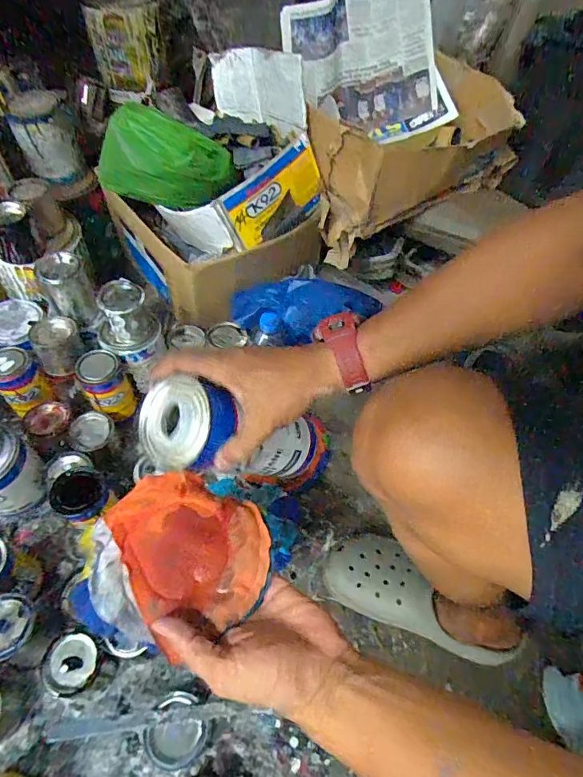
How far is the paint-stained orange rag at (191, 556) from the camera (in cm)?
38.0
